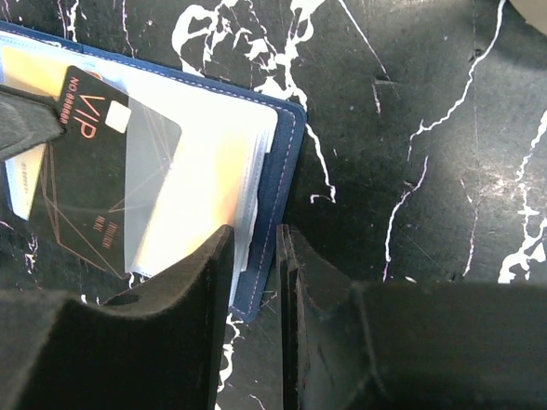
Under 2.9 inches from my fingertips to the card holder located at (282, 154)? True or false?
True
